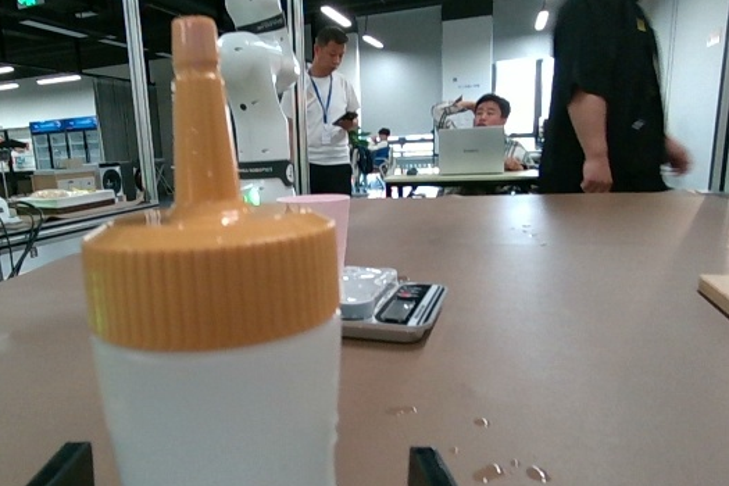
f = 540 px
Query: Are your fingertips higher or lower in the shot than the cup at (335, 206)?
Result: lower
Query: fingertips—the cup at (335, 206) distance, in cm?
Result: ~38.0cm
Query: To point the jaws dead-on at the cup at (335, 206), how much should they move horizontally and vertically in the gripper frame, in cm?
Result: 5.7cm right, 7.1cm up
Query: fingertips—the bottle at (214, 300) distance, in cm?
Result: ~9.1cm
